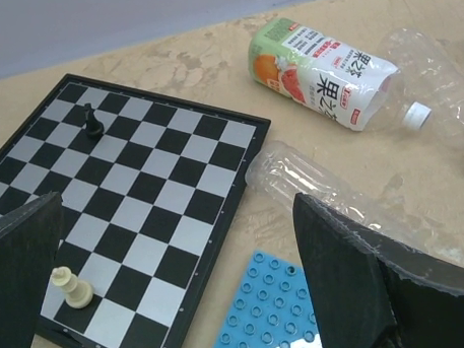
Hit the labelled bottle @ [350, 86] from its left side, as seen in the image: would it move toward the picture's middle?
no

To approach the labelled bottle @ [350, 86] from its side facing away from the gripper, should you come in from the left or right, in the camera's view?
right

